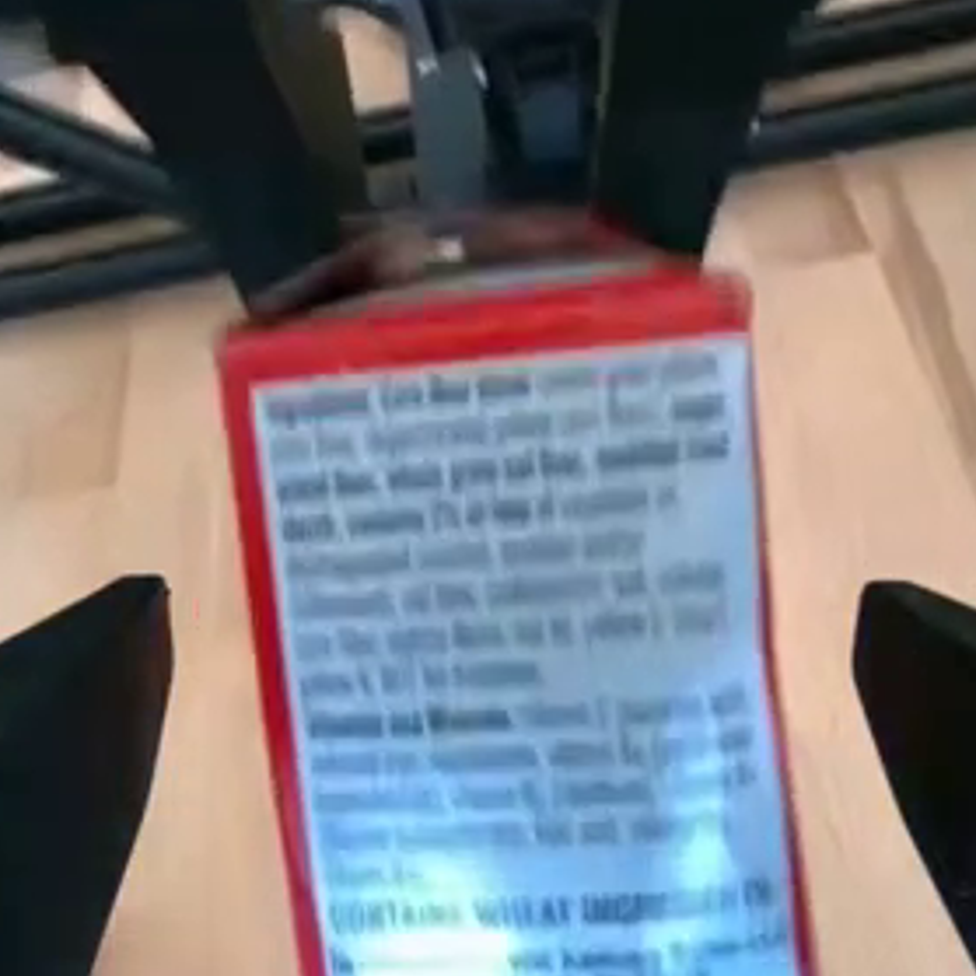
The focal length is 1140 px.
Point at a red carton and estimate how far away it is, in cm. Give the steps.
Location: (488, 439)
Edge pixels: (268, 719), (773, 666)
Size in pixels = √((773 - 268)² + (719 - 666)²) = 508 px
Actual size ≈ 3.7 cm
Depth = focal length · actual size / size in pixels = 1140 · 3.7 / 508 = 8.3 cm
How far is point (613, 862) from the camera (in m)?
0.079
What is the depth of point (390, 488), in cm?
8.2
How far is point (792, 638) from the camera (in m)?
0.388
